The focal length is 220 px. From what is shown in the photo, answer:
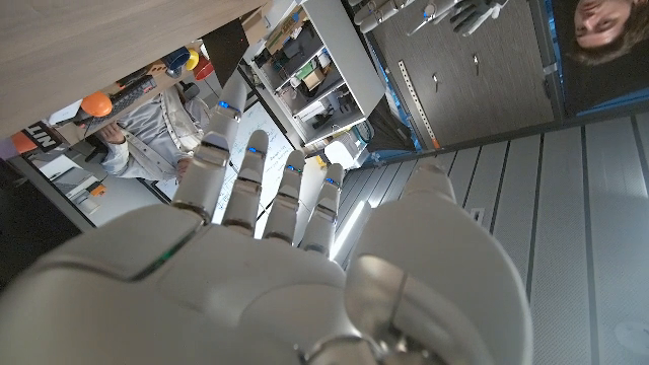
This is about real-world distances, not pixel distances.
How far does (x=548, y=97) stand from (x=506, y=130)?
309 mm

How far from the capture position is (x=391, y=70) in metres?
1.74

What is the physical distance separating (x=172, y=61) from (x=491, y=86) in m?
1.99

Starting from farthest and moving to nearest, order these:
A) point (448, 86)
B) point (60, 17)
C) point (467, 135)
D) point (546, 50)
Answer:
point (467, 135)
point (448, 86)
point (546, 50)
point (60, 17)

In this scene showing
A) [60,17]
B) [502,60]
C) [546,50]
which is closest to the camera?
[60,17]

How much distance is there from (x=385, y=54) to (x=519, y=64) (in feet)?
2.82

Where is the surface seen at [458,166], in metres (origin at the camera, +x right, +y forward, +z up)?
(1.218, 1.972, 0.172)

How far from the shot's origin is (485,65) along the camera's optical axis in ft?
5.06

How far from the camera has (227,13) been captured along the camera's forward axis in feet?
1.43

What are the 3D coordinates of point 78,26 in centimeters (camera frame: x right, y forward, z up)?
(-27.8, 25.9, 17.2)

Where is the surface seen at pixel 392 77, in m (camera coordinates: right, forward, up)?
(0.576, 1.775, 0.807)

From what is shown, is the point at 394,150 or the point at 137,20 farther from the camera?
the point at 394,150

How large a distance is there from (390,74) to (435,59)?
0.31 metres

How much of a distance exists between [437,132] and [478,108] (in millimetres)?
330

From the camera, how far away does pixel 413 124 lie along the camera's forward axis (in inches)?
79.10

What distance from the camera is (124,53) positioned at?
0.34 meters

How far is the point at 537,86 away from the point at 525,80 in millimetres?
94

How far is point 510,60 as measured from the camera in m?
1.47

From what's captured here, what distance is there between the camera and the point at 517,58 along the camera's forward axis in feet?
4.76

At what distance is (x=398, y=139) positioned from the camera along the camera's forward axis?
214.6 centimetres

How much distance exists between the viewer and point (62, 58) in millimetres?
279

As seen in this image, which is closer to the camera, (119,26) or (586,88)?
(119,26)

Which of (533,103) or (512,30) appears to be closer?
(512,30)
